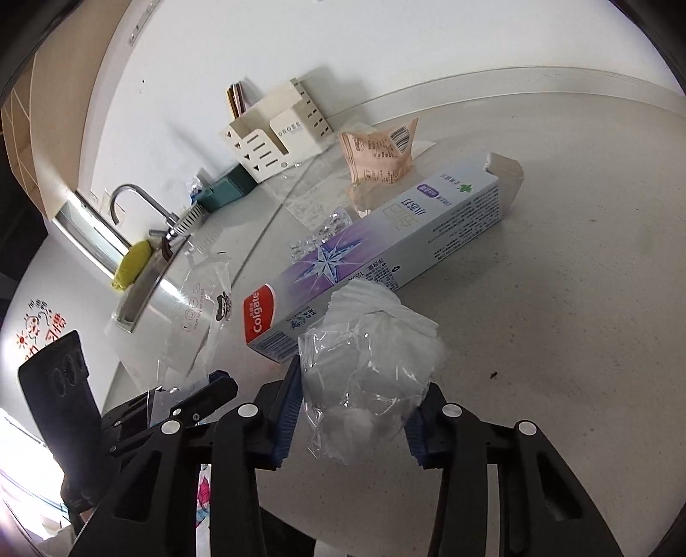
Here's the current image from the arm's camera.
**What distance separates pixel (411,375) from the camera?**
3.0 inches

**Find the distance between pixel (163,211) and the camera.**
26.6 inches

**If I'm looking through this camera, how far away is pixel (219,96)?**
18.0 inches

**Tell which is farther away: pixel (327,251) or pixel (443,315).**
Pixel (327,251)

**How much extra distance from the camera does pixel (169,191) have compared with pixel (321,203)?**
19.1 inches

